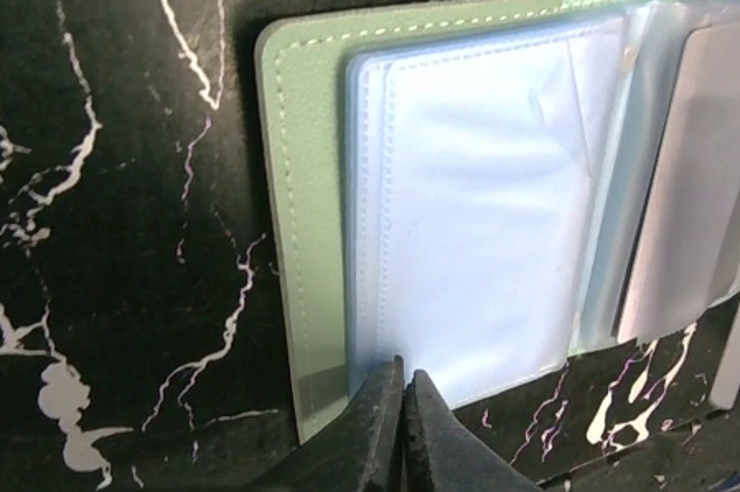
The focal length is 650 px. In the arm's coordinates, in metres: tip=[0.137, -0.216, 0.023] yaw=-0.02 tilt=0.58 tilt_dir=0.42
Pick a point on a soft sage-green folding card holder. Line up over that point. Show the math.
Soft sage-green folding card holder: pixel (302, 53)
Where the gripper would land: (382, 354)
Gap right in the picture ≈ -0.014 m
Gap up in the picture ≈ 0.074 m
Picture right, in the arm's axes = (cos(yaw), sin(yaw)) = (cos(-0.02), sin(-0.02)) = (1.000, -0.020)
Picture up, in the arm's axes = (-sin(yaw), cos(yaw)) = (0.020, 1.000)
Move = gap right × picture right + gap up × picture up = -0.014 × (1.000, -0.020) + 0.074 × (0.020, 1.000) = (-0.013, 0.074) m
Goal = tip + move = (0.137, -0.216) + (-0.013, 0.074) = (0.124, -0.142) m
Distance to move = √((-0.013)² + 0.074²) = 0.075 m
Already lined up (within 0.02 m)? 0.075 ≥ 0.02, so no
